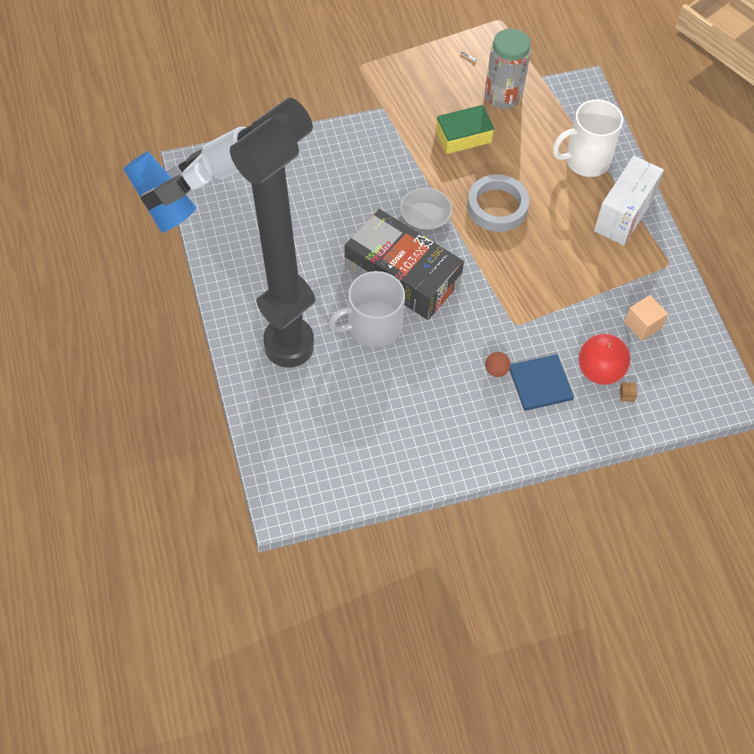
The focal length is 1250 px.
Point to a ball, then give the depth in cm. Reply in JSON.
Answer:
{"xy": [498, 364], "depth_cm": 195.4}

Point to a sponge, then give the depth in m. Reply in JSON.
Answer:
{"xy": [464, 129], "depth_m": 2.180}

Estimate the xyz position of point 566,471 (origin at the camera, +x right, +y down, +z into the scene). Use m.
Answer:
(0.290, 0.145, 1.917)

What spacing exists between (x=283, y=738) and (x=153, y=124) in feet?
5.14

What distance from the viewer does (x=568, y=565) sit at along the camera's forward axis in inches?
102.15

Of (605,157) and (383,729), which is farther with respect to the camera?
(383,729)

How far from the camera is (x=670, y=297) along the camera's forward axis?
81.41 inches

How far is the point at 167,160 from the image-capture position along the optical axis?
218.3cm

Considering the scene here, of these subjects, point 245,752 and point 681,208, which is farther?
point 681,208

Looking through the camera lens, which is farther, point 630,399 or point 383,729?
point 383,729

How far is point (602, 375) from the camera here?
193.3 cm

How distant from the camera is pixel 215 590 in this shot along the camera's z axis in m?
2.55

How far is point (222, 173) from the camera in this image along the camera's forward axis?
188.4cm

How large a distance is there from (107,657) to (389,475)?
89.7cm

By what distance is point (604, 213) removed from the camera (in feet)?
6.82

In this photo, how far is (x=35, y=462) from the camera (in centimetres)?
267.9

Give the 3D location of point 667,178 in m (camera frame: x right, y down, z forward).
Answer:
(0.719, -0.492, 3.101)

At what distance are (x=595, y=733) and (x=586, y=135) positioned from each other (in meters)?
1.15

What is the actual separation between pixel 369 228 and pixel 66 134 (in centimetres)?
137.1
